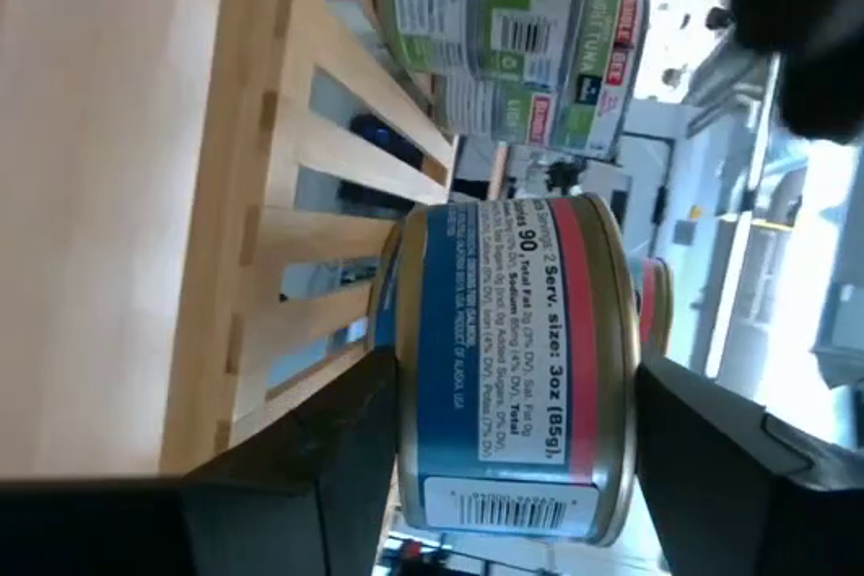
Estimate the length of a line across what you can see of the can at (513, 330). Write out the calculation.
True span: about 6.6 cm
Edges: (506, 201), (525, 536)
Span in the image = sqrt((525 - 506)^2 + (536 - 201)^2) = 336 px
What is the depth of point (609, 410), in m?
0.093
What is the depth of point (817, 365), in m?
2.699
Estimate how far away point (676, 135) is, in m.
3.676
